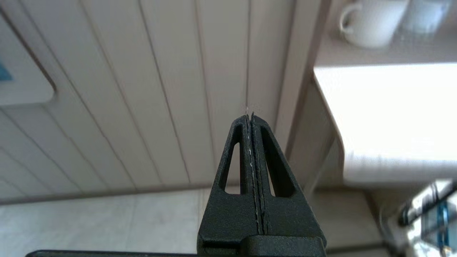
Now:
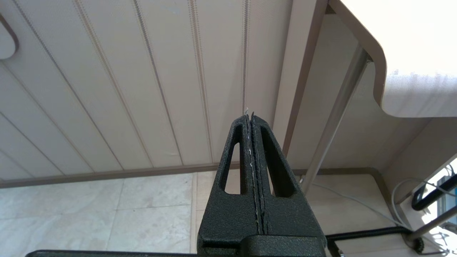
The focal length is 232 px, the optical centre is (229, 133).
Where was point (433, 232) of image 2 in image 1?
[416, 247]
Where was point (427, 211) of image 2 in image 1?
[411, 228]
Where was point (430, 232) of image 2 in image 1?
[414, 247]
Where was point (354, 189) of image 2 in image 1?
[346, 206]
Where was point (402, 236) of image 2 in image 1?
[388, 251]
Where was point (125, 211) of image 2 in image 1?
[138, 226]
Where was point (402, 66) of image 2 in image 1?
[355, 153]
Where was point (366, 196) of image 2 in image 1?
[356, 213]
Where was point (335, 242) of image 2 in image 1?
[328, 256]
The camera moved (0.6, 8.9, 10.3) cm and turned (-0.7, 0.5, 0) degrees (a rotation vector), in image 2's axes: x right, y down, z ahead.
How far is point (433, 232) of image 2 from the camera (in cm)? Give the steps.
Same point in image 1: (416, 247)
Lens distortion: small
Corrected for the turn = (416, 247) rotated by (0.7, -0.5, 0) degrees = (412, 243)
Disparity in x = 412 - 433 = -21 px
Pixels from centre = 412 - 229 = 183 px
Depth = (focal length × move right - pixels from centre × move ahead) / disparity = (232 × 0.6 - 183 × 10.3) / (-21) = (139.2 - 1884.9) / (-21) = -1745.7 / (-21) = 83.1 cm
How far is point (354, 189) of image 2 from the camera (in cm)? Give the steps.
Same point in image 1: (346, 206)
Lens distortion: small
Corrected for the turn = (346, 206) rotated by (0.7, -0.5, 0) degrees = (343, 203)
Disparity in y = 203 - 189 = 14 px
Pixels from centre = 203 - 133 = 70 px
Depth = (focal length × move down - pixels from centre × move ahead) / disparity = (232 × 8.9 - 70 × 10.3) / 14 = (2064.8 - 721) / 14 = 1343.8 / 14 = 96.0 cm
